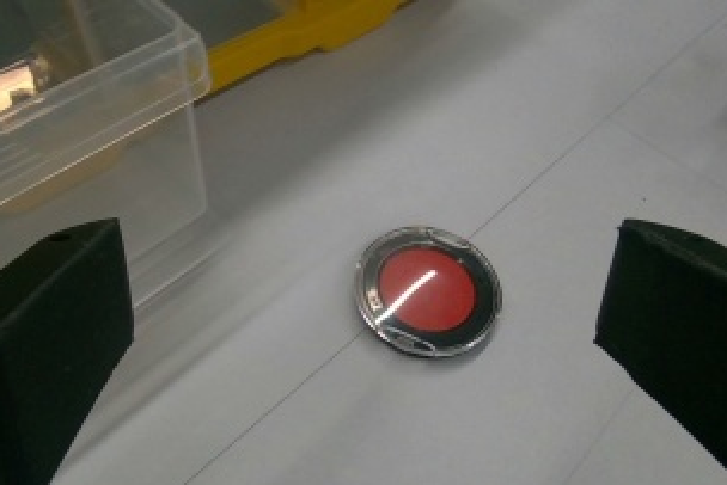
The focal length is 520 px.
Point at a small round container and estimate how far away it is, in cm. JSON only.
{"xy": [429, 290], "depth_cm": 21.8}
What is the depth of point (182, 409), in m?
0.190
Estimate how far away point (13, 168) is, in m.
0.121
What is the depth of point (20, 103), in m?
0.117
